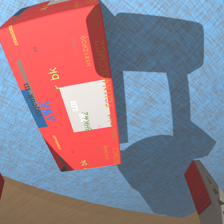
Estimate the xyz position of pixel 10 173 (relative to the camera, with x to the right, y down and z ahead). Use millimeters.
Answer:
(-169, 106, 297)

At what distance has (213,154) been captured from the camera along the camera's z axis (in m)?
0.334

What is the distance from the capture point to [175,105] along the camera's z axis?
24.0 cm

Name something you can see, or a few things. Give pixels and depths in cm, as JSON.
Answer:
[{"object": "box", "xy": [66, 80], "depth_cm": 12.5}]

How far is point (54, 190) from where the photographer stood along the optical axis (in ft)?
1.134

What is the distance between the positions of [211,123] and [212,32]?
5.48 inches

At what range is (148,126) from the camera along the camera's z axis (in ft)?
0.849

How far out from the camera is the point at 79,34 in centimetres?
10.6

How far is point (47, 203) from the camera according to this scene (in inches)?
81.79

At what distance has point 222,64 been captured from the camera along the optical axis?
0.687ft

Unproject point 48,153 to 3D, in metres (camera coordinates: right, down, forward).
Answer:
(-0.089, 0.059, 0.270)

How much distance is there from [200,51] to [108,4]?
109 millimetres

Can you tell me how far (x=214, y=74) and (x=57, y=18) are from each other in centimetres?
19.3

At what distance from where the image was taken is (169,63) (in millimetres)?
201
